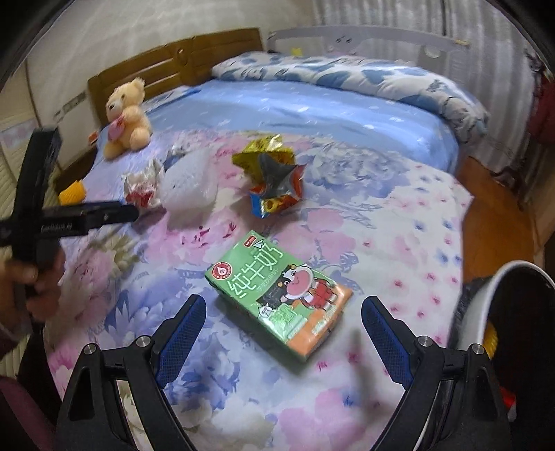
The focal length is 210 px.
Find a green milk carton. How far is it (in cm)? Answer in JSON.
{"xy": [277, 291], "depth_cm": 12.5}
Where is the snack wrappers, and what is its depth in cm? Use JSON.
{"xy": [274, 173], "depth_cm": 19.0}
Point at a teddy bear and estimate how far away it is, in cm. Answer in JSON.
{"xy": [125, 118], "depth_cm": 37.4}
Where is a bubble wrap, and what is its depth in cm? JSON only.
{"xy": [189, 186], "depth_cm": 19.3}
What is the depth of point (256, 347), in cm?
13.0
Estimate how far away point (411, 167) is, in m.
0.24
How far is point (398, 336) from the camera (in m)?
0.07
